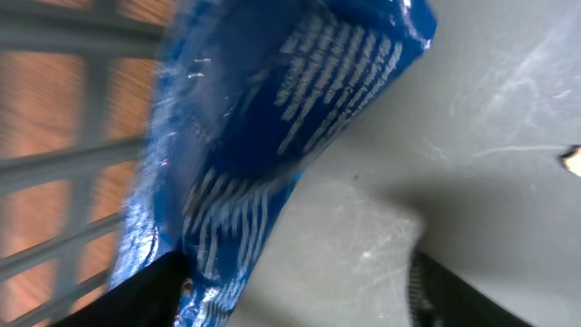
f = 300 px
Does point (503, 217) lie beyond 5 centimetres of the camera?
Yes.

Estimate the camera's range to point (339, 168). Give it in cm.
10.0 centimetres.

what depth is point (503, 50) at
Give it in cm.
7.4 centimetres.

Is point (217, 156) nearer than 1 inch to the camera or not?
No.

